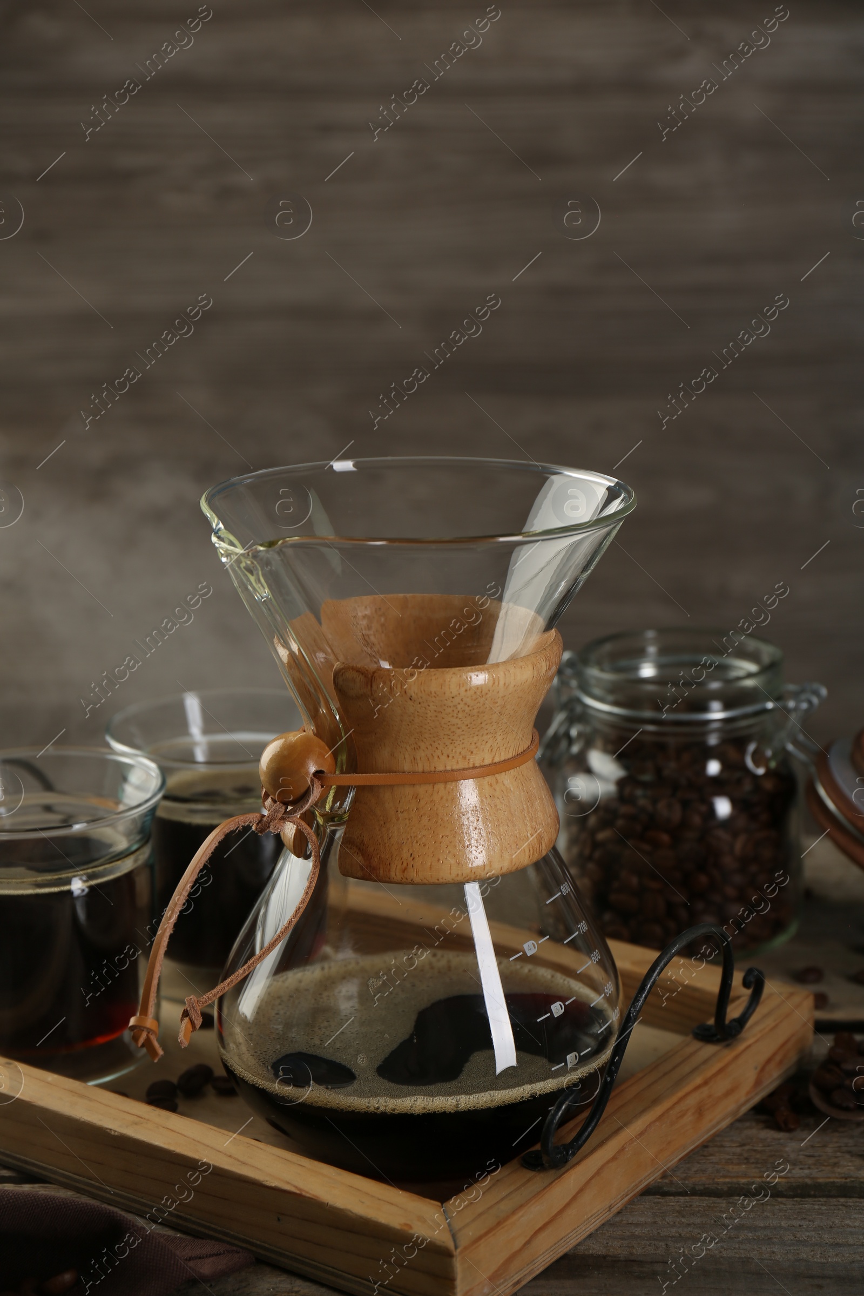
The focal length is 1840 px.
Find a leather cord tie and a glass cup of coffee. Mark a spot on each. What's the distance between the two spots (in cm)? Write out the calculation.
Leather cord tie: at (274, 823), depth: about 50.6 cm
Glass cup of coffee: at (197, 805), depth: about 63.2 cm
Difference in the image plane: about 3.8 cm
Depth difference = 63.2 - 50.6 = 12.6 cm
Total distance = sqrt(difference in the image plane^2 + depth difference^2) = sqrt(3.8^2 + 12.6^2) = 13.2 cm
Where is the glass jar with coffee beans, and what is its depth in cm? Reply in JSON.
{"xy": [679, 784], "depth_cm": 67.5}
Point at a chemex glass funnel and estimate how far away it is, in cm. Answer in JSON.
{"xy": [410, 862], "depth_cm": 50.1}
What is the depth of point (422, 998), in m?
0.51
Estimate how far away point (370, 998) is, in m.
0.51
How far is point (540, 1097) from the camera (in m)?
0.50
